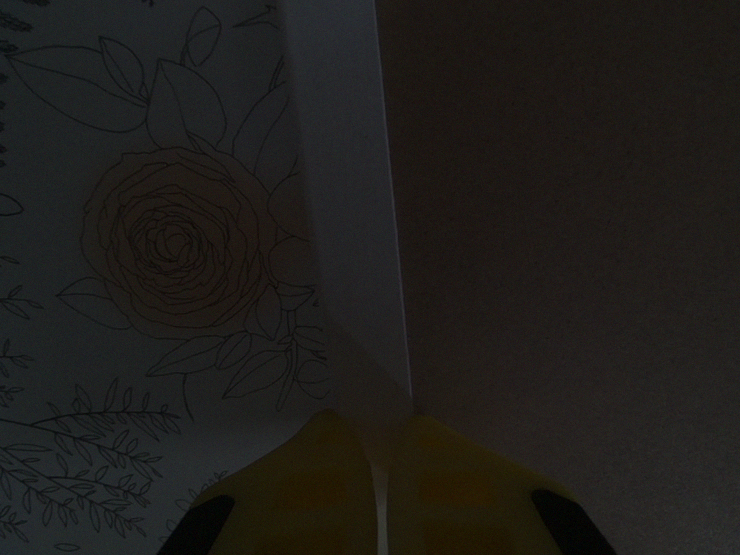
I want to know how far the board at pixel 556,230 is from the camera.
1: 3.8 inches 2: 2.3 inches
1

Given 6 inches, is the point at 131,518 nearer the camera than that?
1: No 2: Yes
2

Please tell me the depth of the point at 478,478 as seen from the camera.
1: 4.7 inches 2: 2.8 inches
2

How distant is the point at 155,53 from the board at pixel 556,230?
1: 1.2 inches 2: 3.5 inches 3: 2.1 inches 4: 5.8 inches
2

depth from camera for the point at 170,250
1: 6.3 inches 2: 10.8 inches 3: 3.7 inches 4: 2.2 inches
3

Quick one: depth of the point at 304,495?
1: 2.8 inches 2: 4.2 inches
1

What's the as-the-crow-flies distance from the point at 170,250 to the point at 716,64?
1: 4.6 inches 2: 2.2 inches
1

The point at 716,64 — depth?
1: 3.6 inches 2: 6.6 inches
1

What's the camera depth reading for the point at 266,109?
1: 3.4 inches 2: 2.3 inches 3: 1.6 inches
1

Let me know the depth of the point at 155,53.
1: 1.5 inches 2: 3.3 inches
2

